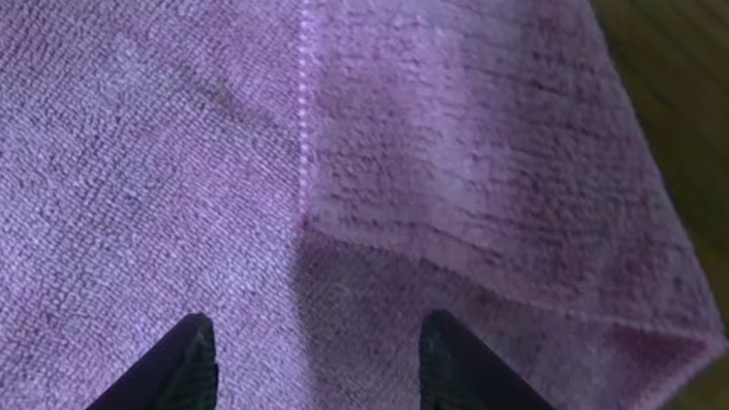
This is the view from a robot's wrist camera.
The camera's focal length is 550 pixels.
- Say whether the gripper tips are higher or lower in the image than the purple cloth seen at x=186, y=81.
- The gripper tips are lower in the image.
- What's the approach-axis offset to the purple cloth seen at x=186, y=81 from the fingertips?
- The remaining forward travel before the fingers are even with the purple cloth is 6.3cm.
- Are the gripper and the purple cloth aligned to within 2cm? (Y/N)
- N.
